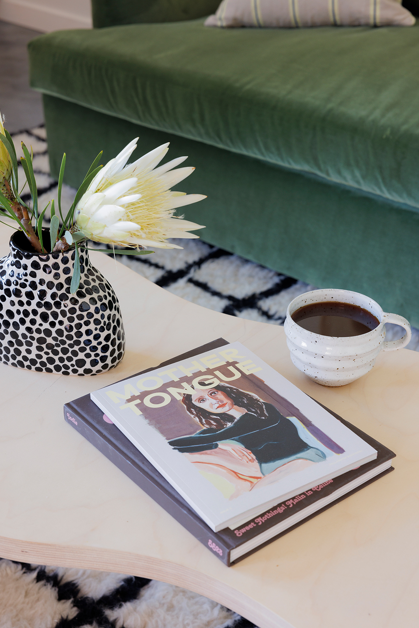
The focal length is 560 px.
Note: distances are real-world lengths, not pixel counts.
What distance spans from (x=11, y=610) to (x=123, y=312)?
1.24ft

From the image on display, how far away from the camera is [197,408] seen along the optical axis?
0.51m

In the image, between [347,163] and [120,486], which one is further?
[347,163]

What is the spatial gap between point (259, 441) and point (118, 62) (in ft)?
3.67

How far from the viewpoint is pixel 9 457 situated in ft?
1.61

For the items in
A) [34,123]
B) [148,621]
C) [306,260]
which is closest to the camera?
[148,621]

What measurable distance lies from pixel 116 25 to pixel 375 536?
160 centimetres

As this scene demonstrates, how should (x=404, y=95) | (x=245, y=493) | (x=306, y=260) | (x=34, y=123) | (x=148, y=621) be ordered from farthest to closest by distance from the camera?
1. (x=34, y=123)
2. (x=306, y=260)
3. (x=404, y=95)
4. (x=148, y=621)
5. (x=245, y=493)

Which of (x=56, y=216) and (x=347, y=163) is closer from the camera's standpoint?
(x=56, y=216)

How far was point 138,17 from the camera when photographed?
1611mm

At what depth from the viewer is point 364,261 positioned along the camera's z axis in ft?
3.78

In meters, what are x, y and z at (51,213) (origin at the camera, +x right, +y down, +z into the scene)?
(-0.14, -0.09, 0.51)

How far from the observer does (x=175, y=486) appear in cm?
43

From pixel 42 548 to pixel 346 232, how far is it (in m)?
0.91

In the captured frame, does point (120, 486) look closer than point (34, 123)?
Yes

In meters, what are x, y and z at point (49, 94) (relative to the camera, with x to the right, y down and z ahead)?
(-0.45, -0.61, 1.56)

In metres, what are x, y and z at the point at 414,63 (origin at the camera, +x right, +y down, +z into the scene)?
(0.41, -0.50, 1.11)

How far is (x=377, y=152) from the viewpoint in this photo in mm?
983

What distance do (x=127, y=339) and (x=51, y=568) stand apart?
32 centimetres

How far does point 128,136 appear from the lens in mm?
1442

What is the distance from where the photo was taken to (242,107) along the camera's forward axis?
1.13 metres

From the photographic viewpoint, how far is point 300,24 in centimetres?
143

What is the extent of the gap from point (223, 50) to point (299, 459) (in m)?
1.09
